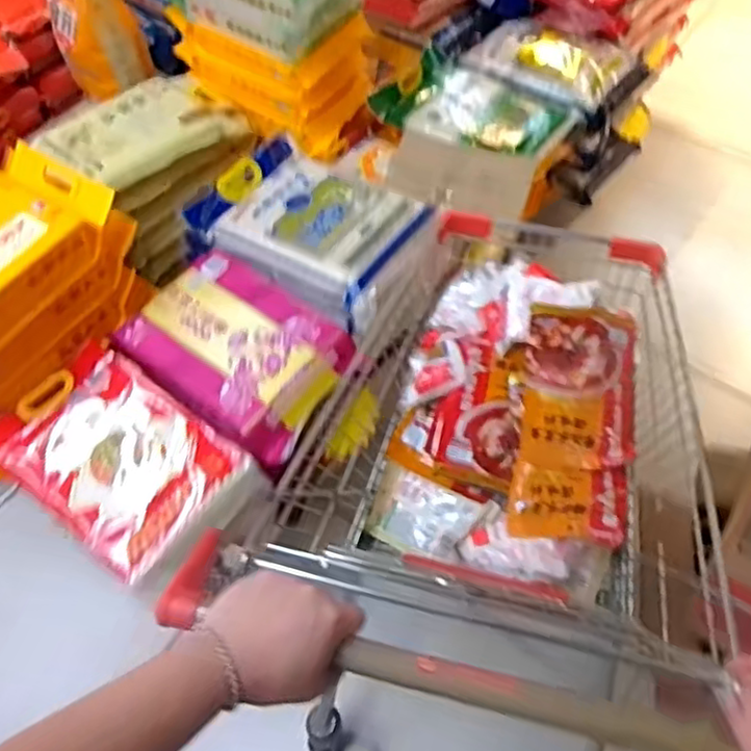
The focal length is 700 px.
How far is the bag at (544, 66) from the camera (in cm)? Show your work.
Opposite edges: (488, 34), (636, 90)
True size ≈ 39.2 cm
Size in pixels = √((636 - 488)² + (90 - 34)²) = 158 px
Distance = focal length × true size / size in pixels = 700 × 39.2 / 158 = 173.7 cm
